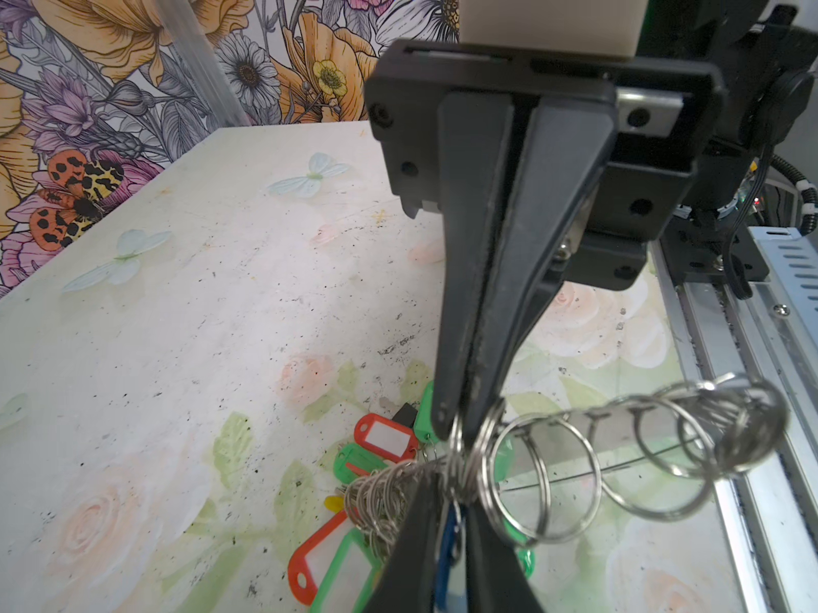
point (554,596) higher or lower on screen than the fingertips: Lower
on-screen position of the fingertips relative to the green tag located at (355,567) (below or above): Above
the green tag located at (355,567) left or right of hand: Left
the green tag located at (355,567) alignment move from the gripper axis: Left: 5 centimetres, down: 13 centimetres
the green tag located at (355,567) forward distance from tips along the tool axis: 5 centimetres
